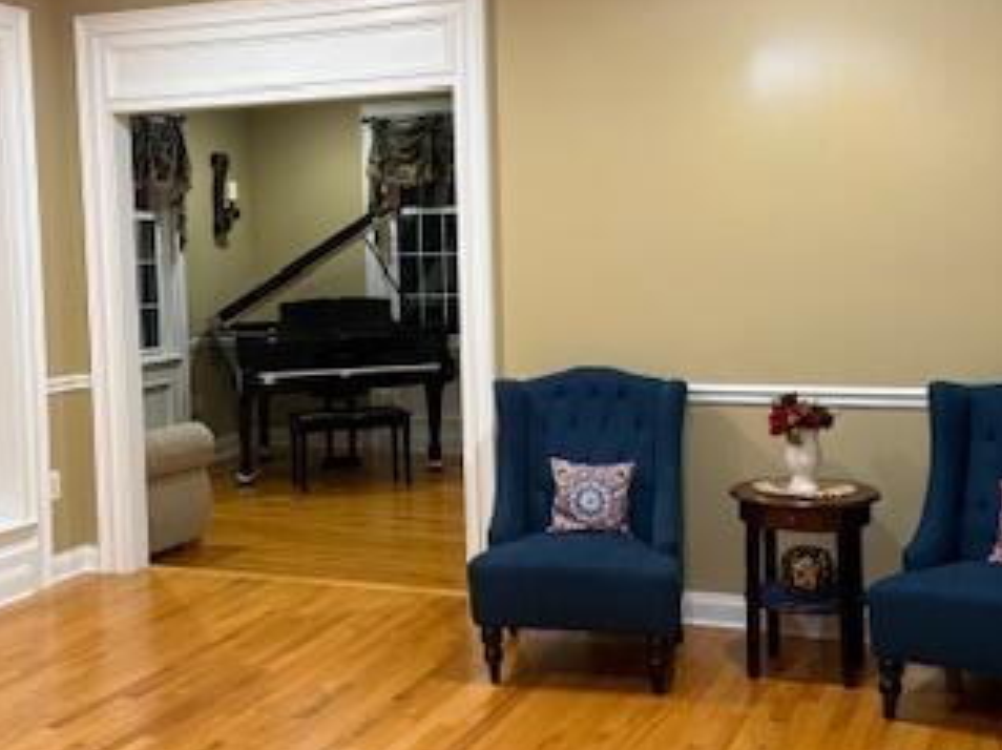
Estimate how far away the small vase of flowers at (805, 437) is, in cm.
444.5
